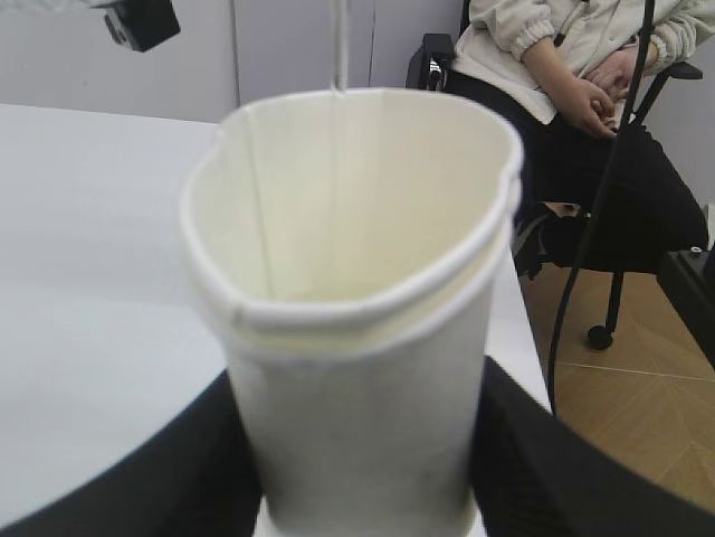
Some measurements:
tool tip to the paper cup at x=358, y=337 = 2.1 inches
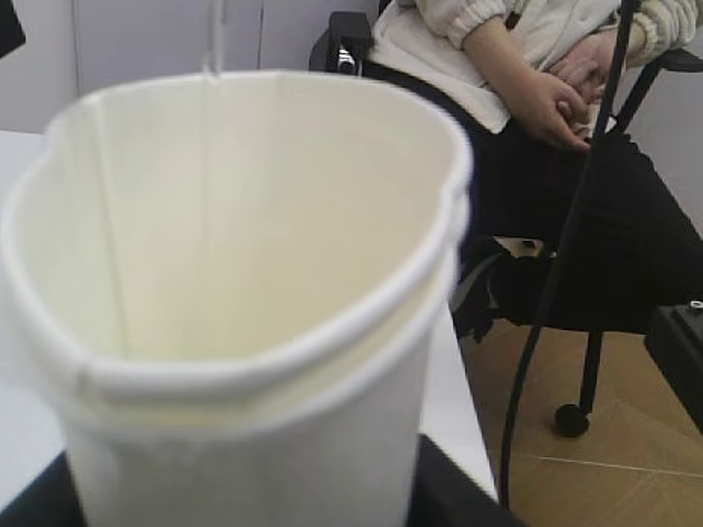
tool tip to the cup at x=244, y=409 = 2.1 inches
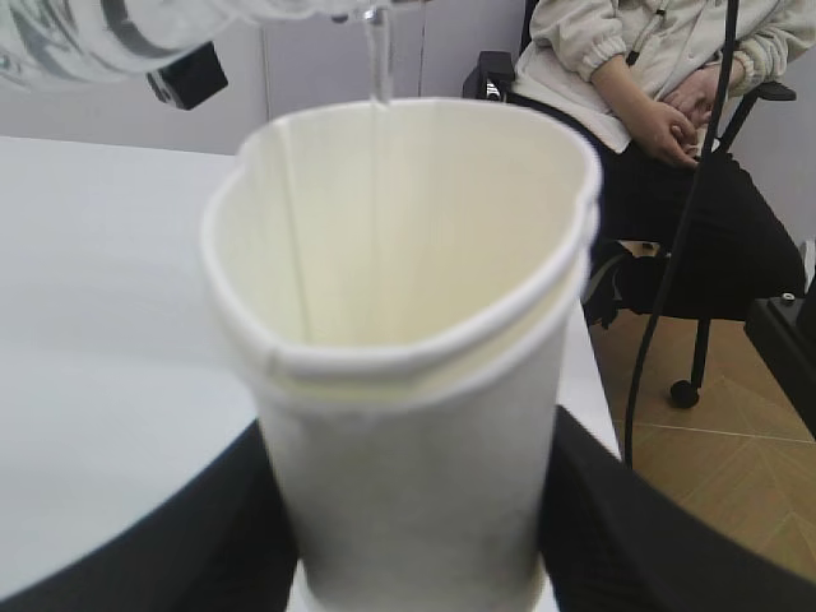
tool tip to the cup at x=421, y=435 = 1.9 inches
